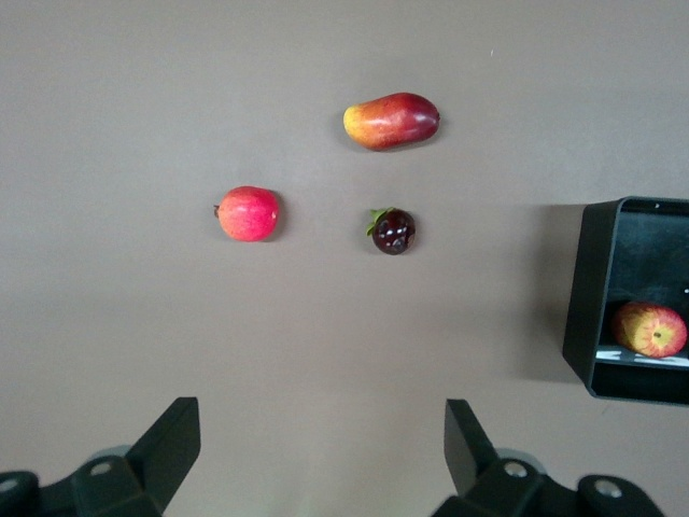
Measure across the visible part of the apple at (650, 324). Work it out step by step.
Physical size ~ 6.5 cm
Edge pixels: (641, 354), (657, 305)
Apparent size = sqrt((657 - 641)**2 + (354 - 305)**2) = 52 px
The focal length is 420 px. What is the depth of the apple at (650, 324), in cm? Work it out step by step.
Depth = focal length * physical size / apparent size = 420 * 6.5 / 52 = 52.5 cm
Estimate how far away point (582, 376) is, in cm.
51.8
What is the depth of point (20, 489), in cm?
9.6
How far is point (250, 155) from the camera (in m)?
0.595
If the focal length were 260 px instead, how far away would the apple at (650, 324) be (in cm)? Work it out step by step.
Depth = focal length * physical size / apparent size = 260 * 6.5 / 52 = 32.5 cm
